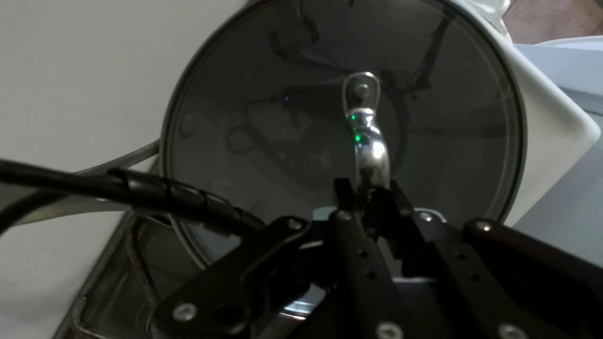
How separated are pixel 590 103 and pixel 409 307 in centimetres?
39.7

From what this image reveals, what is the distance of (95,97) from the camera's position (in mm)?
254

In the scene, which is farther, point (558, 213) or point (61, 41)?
point (558, 213)

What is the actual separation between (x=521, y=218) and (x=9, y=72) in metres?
0.452

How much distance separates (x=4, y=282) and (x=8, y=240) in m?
0.046

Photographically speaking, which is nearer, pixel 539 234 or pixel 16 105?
pixel 16 105

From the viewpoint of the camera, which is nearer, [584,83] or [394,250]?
[394,250]

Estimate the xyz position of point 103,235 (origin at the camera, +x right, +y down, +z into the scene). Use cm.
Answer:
(-17.2, 5.5, 29.8)

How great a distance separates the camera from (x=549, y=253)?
10.8cm

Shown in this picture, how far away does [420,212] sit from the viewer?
0.137 metres

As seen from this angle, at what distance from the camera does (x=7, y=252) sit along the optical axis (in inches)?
11.69

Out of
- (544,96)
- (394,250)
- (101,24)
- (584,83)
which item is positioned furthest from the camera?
(584,83)

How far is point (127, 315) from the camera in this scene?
13.05 inches

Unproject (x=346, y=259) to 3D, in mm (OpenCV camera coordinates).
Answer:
(12, 25, 96)

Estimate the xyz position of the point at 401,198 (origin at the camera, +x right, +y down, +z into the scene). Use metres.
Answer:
(0.043, 0.012, 0.152)

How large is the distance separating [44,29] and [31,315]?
260 mm

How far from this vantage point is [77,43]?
24.0 cm

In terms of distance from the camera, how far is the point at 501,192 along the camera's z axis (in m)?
0.211

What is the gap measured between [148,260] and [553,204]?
38.8cm

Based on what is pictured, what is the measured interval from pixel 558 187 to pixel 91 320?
18.41 inches

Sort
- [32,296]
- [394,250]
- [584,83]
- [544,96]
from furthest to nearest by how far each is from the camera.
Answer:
1. [584,83]
2. [32,296]
3. [544,96]
4. [394,250]

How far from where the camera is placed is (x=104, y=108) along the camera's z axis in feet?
0.844

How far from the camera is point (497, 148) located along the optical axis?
0.206m
